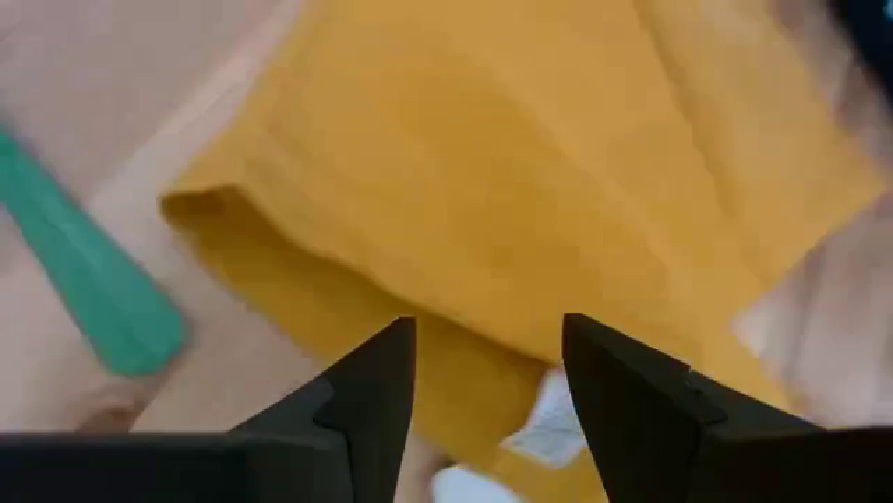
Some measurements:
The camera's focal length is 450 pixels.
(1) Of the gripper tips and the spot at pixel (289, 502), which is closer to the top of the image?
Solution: the gripper tips
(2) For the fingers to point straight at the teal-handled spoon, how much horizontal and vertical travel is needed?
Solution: left 94 mm, up 1 mm
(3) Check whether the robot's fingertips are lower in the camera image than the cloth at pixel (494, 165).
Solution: yes
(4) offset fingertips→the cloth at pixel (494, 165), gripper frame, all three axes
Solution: right 6 mm, up 29 mm, forward 74 mm
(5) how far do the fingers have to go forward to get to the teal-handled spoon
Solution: 7 mm
